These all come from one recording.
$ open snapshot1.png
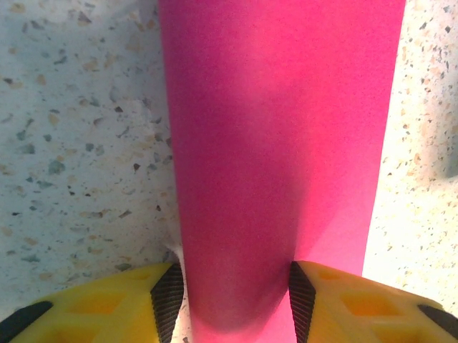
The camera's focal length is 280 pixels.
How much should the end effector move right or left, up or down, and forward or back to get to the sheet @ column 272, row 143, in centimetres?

1.2 right, then 4.2 up, then 1.3 forward

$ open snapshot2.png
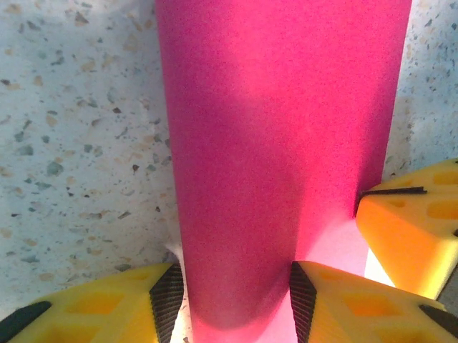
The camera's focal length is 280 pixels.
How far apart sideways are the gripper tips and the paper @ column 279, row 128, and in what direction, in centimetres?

1.3 right

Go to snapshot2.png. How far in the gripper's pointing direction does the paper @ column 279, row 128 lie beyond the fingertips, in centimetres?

1.1

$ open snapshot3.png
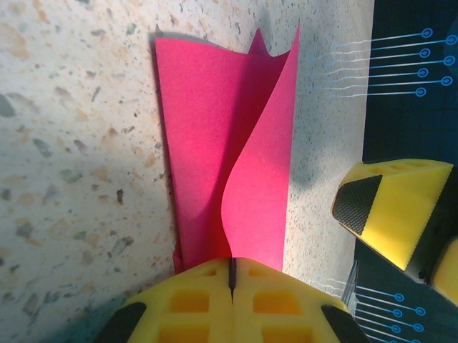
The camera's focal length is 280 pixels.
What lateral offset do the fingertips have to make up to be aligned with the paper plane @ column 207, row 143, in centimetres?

0.8 left

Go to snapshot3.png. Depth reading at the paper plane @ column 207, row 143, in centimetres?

8.9

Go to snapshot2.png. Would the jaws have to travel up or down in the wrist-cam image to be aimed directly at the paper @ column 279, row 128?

up

